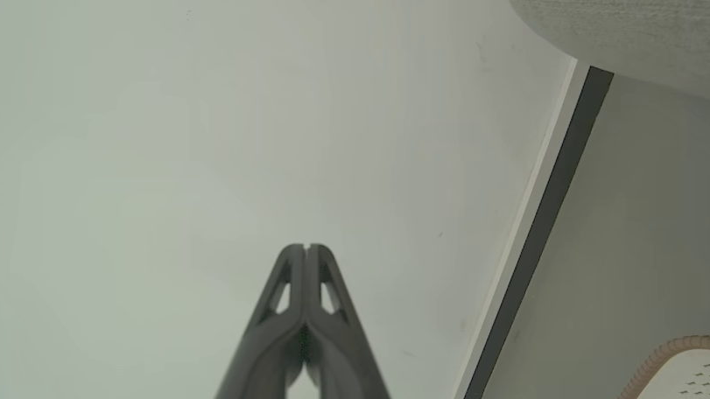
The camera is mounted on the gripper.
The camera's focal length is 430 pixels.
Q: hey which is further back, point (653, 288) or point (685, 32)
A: point (653, 288)
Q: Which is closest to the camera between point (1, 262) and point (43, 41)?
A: point (43, 41)
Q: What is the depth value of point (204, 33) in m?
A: 0.556
